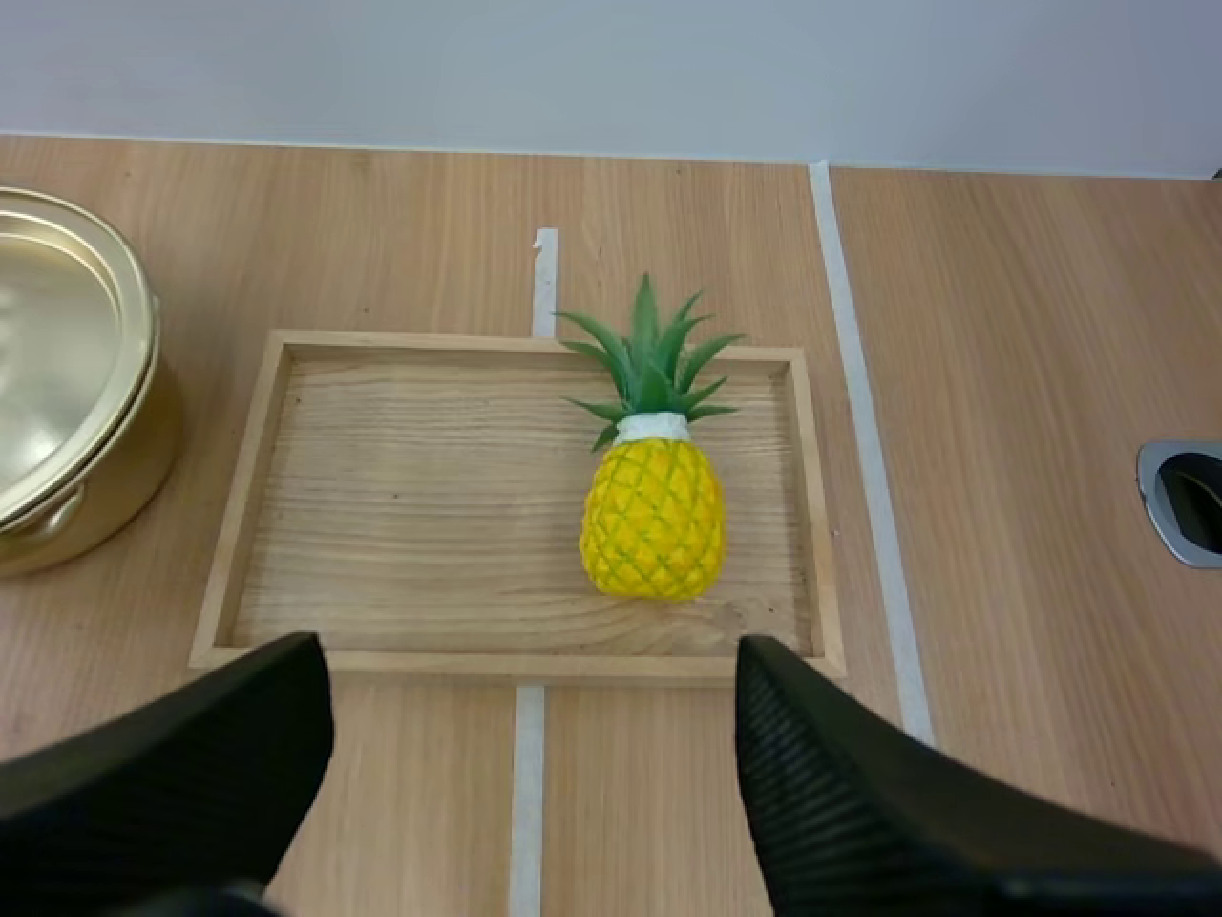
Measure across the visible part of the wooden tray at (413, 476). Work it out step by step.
True size ≈ 15.8 cm
Opposite edges: (517, 678), (529, 340)
Apparent size = √((529 − 517)² + (678 − 340)²) = 338 px
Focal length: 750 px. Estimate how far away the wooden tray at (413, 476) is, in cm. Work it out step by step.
Depth = focal length × true size / apparent size = 750 × 15.8 / 338 = 35.1 cm
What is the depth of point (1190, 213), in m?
0.452
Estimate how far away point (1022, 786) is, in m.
0.306
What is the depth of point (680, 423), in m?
0.302
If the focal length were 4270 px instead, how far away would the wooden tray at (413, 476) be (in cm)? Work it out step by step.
Depth = focal length × true size / apparent size = 4270 × 15.8 / 338 = 199.6 cm
